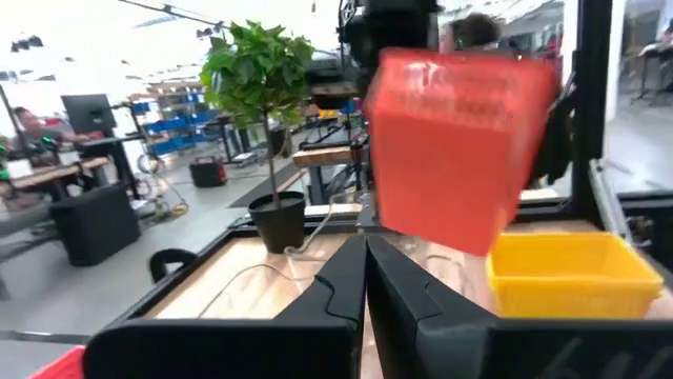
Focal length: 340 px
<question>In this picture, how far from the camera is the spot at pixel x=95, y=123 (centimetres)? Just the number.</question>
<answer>409.6</answer>
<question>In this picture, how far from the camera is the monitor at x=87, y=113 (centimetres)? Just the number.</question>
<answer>401.4</answer>
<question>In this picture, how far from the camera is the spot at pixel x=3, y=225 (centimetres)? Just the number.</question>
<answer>319.7</answer>
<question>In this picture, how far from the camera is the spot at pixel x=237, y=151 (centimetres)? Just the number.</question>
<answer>609.9</answer>
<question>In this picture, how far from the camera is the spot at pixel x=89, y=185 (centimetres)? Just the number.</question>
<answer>373.8</answer>
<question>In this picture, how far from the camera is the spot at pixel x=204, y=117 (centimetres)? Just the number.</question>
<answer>545.2</answer>
